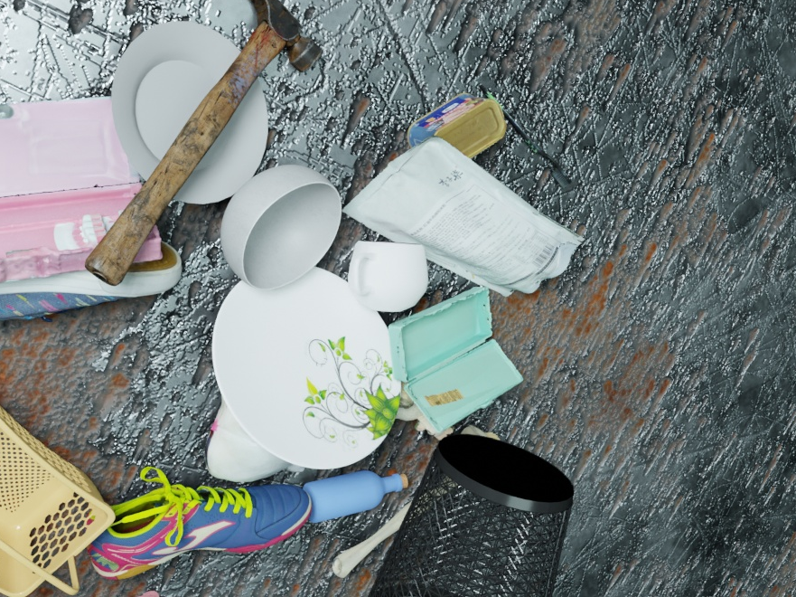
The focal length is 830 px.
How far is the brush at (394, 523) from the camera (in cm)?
106.8
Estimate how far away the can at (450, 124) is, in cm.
93.8
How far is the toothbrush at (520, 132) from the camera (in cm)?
100.8
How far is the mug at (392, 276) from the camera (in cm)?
91.7
